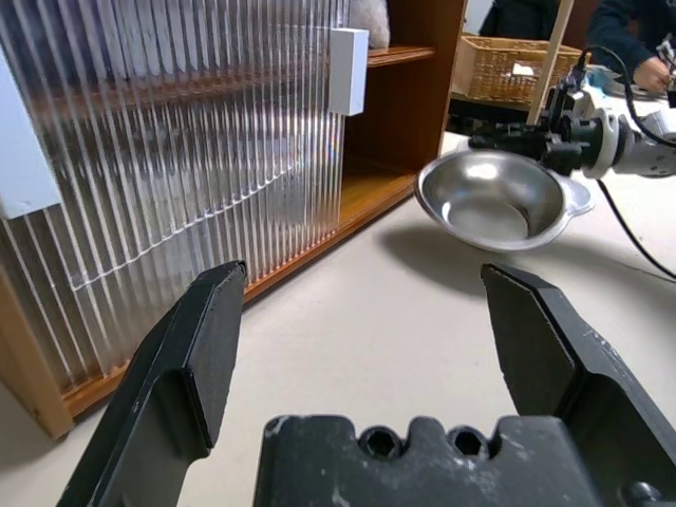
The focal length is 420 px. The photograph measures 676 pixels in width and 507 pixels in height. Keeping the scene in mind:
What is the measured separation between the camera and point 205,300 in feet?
0.268

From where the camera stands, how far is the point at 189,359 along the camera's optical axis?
0.224 feet

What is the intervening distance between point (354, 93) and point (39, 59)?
0.204 m

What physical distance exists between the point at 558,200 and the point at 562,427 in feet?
1.152

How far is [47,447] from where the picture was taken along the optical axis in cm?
21.2

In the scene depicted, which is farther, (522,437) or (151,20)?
(151,20)

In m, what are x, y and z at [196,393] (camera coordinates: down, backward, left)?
(0.024, -0.070, 0.024)

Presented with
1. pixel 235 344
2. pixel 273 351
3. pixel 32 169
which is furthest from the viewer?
pixel 273 351

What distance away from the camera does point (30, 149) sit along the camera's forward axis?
15.3cm

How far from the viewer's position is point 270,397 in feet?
0.809

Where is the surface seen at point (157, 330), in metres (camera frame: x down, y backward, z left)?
(0.014, -0.075, 0.033)

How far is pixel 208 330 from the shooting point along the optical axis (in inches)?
3.07

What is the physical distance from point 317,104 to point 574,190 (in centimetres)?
24.1

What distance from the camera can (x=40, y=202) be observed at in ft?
0.534

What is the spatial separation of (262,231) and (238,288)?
7.92 inches

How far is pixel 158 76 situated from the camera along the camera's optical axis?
8.03 inches

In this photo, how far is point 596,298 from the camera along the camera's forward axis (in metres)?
0.349

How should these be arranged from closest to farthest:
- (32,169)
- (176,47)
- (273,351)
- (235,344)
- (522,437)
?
(522,437) < (235,344) < (32,169) < (176,47) < (273,351)

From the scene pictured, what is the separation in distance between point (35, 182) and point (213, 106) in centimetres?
10.6

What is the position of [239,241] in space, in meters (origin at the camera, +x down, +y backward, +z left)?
(-0.010, -0.284, 0.068)

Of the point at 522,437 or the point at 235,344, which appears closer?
the point at 522,437

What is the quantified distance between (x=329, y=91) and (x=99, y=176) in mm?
179

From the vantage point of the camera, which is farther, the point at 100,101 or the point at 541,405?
the point at 100,101
